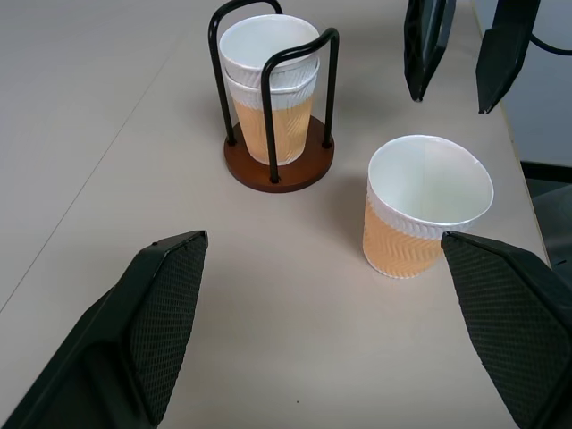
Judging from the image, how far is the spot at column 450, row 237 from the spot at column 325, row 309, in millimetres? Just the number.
159

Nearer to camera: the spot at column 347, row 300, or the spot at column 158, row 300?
spot at column 158, row 300

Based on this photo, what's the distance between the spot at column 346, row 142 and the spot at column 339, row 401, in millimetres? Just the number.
224

